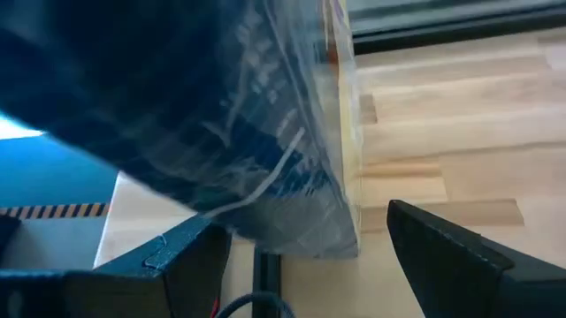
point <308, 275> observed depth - 0.25 m
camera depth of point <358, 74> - 0.33 m
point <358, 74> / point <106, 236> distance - 0.33 m
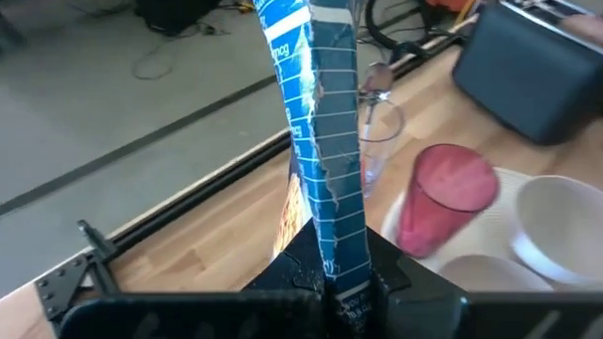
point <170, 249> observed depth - 0.46 m
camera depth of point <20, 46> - 2.35 m
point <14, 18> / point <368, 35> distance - 2.81 m
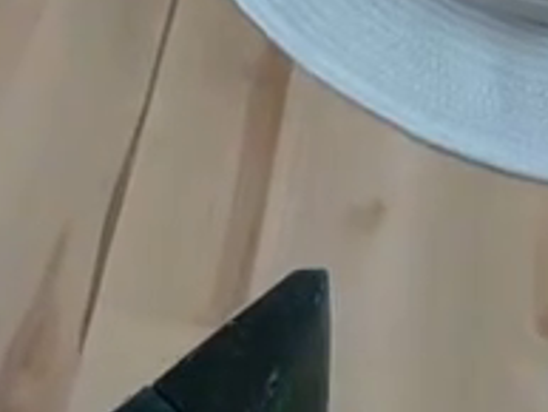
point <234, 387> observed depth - 0.08 m
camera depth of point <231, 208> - 0.29 m
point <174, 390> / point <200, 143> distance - 0.23 m
